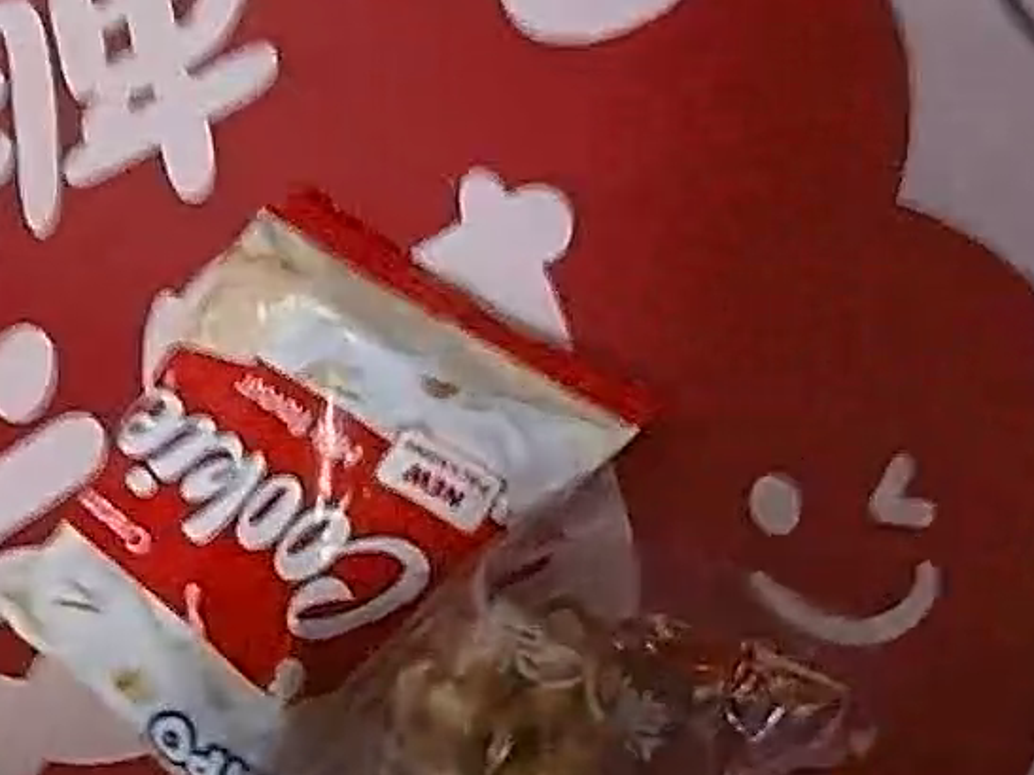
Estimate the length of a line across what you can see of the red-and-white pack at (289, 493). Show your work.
Physical span ≈ 7.3 cm
Edge pixels: (106, 695), (468, 299)
Span in pixels = √((468 - 106)² + (695 - 299)²) = 537 px
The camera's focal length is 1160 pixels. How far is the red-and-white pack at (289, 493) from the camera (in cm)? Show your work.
Depth = focal length × physical span / span in pixels = 1160 × 7.3 / 537 = 15.8 cm
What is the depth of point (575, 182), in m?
0.162
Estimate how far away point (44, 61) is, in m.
0.198
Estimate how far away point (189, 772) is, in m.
0.142
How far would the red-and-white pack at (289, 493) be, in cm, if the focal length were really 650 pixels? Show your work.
Depth = focal length × physical span / span in pixels = 650 × 7.3 / 537 = 8.8 cm
